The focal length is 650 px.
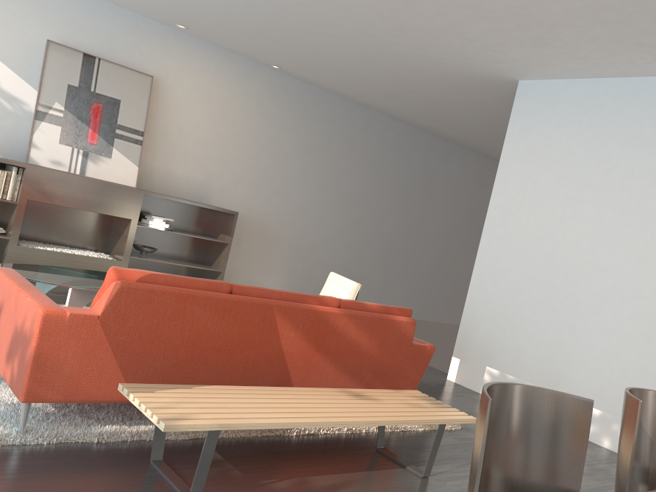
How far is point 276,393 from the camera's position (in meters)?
3.39

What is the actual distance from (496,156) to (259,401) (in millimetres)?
9343

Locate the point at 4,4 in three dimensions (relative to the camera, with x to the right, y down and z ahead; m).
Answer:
(-3.34, -2.49, 6.77)

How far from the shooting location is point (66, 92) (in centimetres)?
708

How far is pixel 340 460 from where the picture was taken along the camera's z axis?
3651 millimetres

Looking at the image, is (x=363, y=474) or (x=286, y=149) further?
(x=286, y=149)

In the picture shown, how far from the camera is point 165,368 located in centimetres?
327

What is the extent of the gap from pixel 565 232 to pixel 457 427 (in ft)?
7.20

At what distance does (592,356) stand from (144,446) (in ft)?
12.9

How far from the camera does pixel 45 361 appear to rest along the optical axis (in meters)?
2.90

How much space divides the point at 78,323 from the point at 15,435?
568 mm

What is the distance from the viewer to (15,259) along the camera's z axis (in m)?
6.62

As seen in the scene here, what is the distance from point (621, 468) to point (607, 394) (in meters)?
3.72

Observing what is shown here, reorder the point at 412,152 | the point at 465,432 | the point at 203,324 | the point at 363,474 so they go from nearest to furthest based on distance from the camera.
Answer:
the point at 203,324 < the point at 363,474 < the point at 465,432 < the point at 412,152

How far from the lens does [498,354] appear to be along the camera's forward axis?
6284mm

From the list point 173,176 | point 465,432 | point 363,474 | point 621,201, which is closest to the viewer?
point 363,474

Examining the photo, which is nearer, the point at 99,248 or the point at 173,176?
the point at 99,248

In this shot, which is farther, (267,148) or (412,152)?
(412,152)

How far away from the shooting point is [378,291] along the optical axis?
424 inches

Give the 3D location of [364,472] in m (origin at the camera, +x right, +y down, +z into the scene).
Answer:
(0.20, 1.23, 3.55)

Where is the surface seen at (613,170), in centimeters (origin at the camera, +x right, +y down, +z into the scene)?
(251, -66, 568)

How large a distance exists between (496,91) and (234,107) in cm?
339

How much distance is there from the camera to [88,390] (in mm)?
3077
